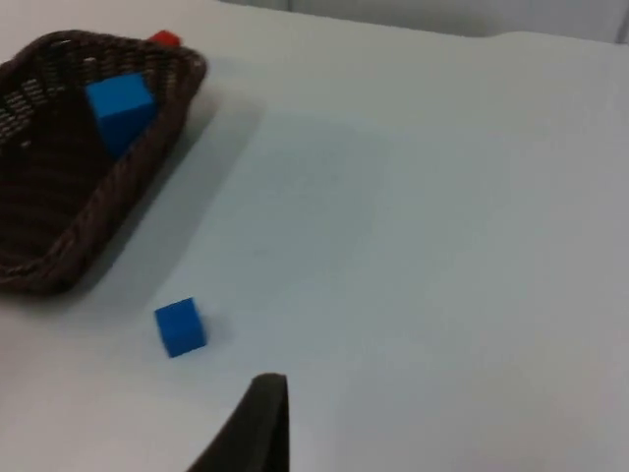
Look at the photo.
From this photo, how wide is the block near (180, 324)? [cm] 2.9 cm, roughly.
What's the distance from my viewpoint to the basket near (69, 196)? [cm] Around 54.9 cm.
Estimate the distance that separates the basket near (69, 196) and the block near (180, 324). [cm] Best guess: 20.5 cm.
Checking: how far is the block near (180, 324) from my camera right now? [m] Approximately 0.425 m.
